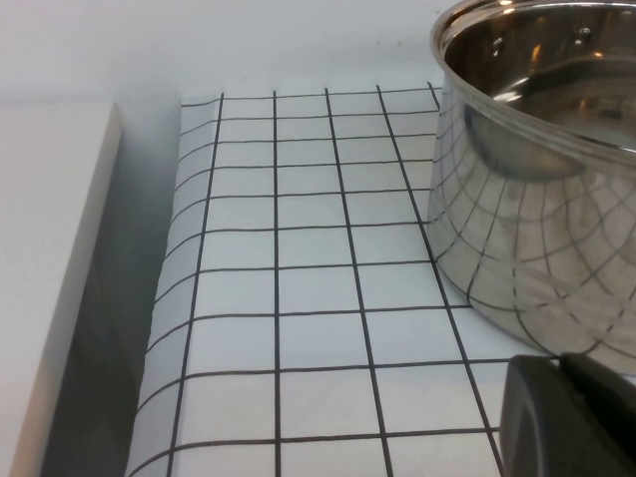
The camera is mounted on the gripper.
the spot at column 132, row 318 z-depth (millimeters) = 733
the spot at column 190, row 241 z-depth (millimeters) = 399
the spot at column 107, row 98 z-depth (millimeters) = 575
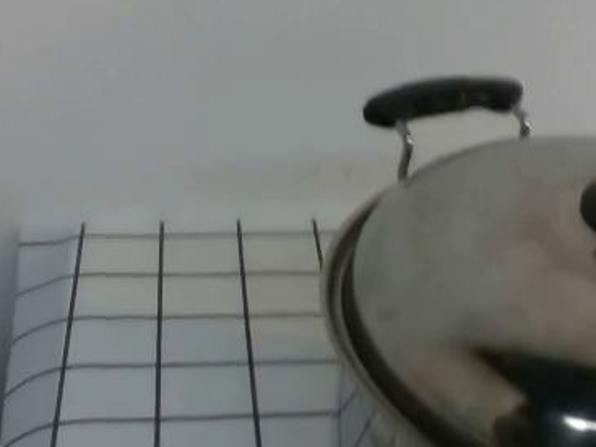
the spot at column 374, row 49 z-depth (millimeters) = 593
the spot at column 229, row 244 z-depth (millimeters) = 612
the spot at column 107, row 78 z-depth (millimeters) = 585
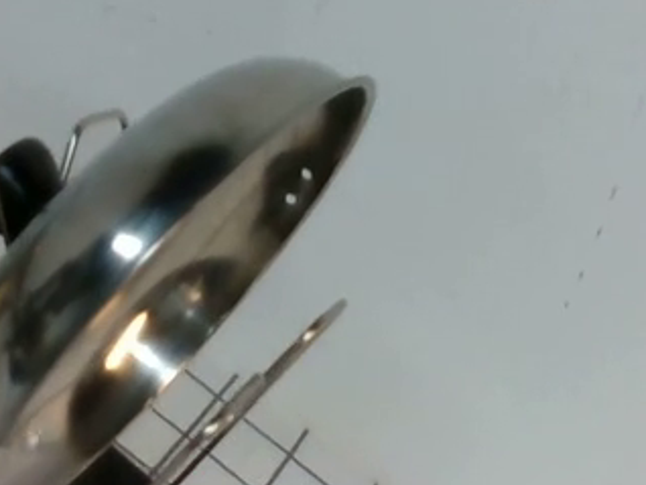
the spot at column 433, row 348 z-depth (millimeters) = 643
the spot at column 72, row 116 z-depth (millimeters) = 660
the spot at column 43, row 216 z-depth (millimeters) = 365
